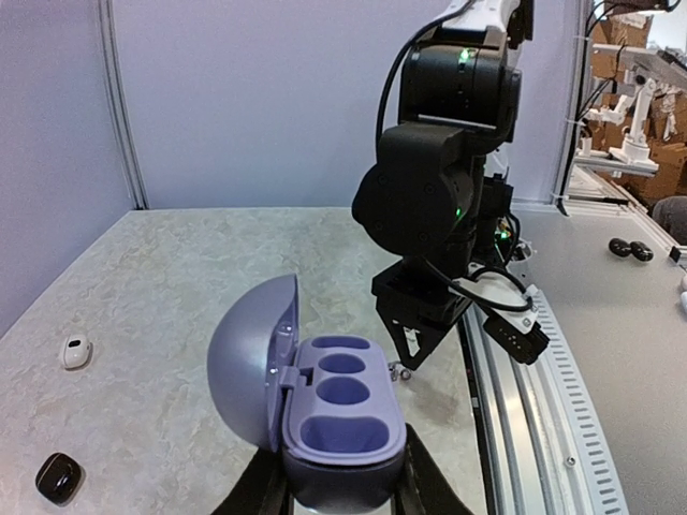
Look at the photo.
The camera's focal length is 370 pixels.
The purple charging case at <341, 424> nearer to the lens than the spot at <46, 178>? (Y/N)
Y
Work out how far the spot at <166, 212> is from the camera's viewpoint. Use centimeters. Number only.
77.2
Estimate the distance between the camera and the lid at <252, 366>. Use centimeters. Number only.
6.6
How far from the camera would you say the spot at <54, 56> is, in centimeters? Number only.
49.6
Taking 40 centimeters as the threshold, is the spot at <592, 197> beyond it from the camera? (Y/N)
Y
